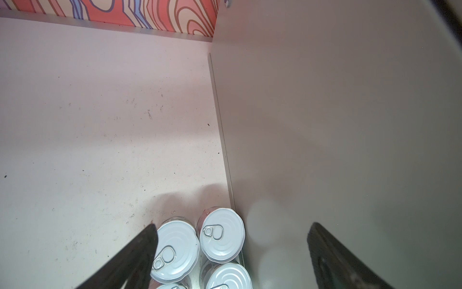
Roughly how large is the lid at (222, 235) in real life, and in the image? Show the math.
True size ≈ 7.2 cm
Edges: (201, 228), (243, 242)
Size in pixels = √((243 − 201)² + (242 − 228)²) = 44 px
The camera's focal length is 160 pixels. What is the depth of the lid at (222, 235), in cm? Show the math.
Depth = focal length × true size / size in pixels = 160 × 7.2 / 44 = 26.2 cm
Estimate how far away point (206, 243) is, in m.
0.251
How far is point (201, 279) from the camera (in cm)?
26.5
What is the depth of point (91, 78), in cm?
33.5
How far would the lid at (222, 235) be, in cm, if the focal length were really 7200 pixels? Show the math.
Depth = focal length × true size / size in pixels = 7200 × 7.2 / 44 = 1178.2 cm
